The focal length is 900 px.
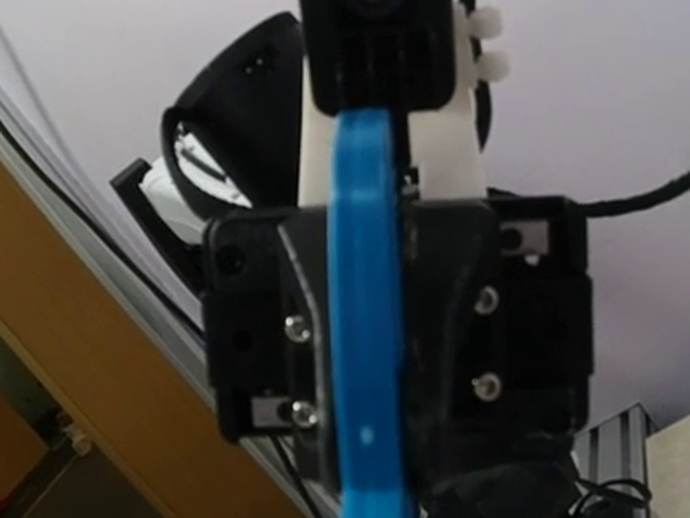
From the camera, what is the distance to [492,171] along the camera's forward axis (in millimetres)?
681

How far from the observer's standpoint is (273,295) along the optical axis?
231mm

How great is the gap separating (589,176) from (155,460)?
46.89 inches

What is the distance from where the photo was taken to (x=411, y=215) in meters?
0.21

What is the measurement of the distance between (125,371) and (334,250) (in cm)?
150.4

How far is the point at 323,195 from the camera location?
9.58 inches

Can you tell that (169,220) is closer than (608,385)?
Yes

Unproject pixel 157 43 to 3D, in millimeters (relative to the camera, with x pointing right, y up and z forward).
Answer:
(-154, 177, 715)

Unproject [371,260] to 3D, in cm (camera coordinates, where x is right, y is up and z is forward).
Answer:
(0.3, 0.0, 11.6)

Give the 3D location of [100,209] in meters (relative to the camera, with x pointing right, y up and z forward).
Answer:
(-0.223, 0.045, 0.801)

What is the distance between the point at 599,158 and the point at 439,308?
518 millimetres

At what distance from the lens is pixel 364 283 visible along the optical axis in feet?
0.38

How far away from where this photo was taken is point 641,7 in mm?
601

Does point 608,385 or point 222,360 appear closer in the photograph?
point 222,360

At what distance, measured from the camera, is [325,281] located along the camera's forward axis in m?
0.19

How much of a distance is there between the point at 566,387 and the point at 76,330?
141.3 centimetres

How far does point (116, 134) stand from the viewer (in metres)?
0.76

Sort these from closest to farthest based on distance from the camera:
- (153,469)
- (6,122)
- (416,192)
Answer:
(416,192) → (6,122) → (153,469)

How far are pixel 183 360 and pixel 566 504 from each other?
43.4 cm

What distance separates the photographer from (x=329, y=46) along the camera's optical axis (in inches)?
8.33

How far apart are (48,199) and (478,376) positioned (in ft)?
2.14

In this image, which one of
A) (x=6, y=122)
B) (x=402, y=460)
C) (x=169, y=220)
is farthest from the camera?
(x=6, y=122)

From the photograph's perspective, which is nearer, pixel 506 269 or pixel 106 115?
pixel 506 269
